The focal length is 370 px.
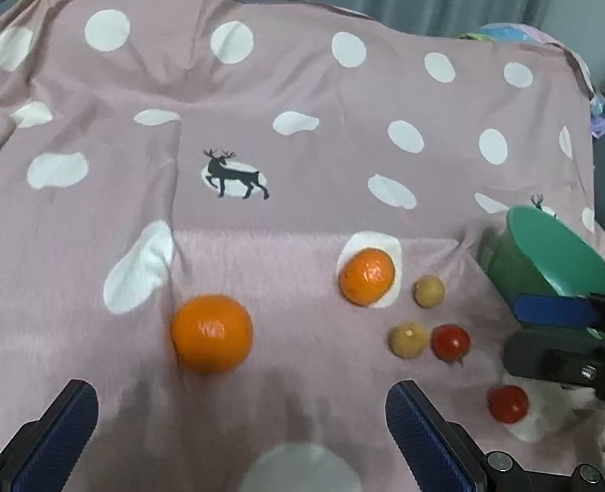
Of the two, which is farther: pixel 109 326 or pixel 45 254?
pixel 45 254

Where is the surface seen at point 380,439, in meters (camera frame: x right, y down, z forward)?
(0.051, 0.113, 0.197)

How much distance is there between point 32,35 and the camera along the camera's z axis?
35.2 centimetres

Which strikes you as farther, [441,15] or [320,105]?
[441,15]

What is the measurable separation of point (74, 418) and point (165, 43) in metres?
0.53

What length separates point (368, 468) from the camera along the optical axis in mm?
180

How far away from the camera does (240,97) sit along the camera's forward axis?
53.1 cm

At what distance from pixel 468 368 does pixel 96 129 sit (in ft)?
1.54

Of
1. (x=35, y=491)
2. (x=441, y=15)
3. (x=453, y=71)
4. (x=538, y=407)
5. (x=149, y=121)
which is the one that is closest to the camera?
(x=35, y=491)

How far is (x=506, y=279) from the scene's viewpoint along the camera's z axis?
295mm

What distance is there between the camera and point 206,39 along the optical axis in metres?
0.48

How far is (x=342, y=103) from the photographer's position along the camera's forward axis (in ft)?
1.89

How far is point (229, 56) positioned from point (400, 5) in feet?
2.59

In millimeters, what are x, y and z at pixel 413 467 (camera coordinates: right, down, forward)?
(33, 59, 86)

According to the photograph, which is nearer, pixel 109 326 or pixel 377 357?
pixel 109 326

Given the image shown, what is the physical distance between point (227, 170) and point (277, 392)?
25.6 centimetres

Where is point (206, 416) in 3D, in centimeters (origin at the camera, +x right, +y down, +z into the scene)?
(-4.9, 9.1, 17.6)

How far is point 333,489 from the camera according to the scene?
165 millimetres

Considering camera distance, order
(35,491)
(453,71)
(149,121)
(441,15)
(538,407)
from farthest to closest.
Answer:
(441,15) > (453,71) > (149,121) > (538,407) > (35,491)

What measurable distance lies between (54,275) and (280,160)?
294mm

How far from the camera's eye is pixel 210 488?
14.6cm

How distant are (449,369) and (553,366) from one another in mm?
147

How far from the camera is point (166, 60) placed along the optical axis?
0.47 meters
